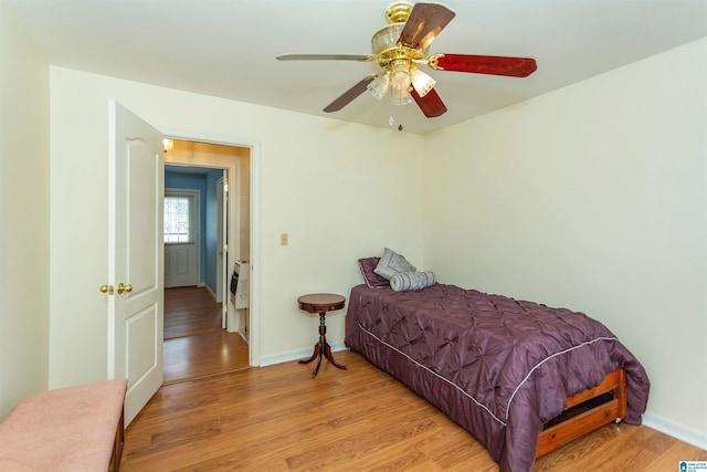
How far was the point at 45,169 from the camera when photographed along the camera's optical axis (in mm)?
2152

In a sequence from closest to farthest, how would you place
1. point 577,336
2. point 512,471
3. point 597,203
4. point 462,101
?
point 512,471
point 577,336
point 597,203
point 462,101

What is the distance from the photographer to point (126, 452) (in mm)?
1893

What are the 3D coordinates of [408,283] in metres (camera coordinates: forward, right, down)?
(3.11, 0.51, 0.44)

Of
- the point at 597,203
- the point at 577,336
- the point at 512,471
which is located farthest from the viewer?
the point at 597,203

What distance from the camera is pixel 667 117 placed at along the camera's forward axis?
80.2 inches

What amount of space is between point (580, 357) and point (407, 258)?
2.13 meters

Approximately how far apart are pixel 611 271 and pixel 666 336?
0.48 m

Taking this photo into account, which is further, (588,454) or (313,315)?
(313,315)

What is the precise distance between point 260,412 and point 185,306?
3646mm

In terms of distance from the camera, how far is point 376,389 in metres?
2.63

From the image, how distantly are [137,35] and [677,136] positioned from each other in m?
3.24

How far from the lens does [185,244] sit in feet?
22.9

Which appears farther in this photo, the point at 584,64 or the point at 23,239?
the point at 584,64

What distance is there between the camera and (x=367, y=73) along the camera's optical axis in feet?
7.55

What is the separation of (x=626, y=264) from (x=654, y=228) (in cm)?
28

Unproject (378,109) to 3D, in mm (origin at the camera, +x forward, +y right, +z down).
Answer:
(3061, 229, -1162)

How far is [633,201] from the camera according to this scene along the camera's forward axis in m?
2.19

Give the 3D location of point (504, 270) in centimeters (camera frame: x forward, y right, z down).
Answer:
(305, 139, 31)

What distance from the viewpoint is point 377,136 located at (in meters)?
3.63

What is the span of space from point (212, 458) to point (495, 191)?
2973mm

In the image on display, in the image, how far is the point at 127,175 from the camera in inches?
81.6

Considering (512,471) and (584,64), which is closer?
(512,471)
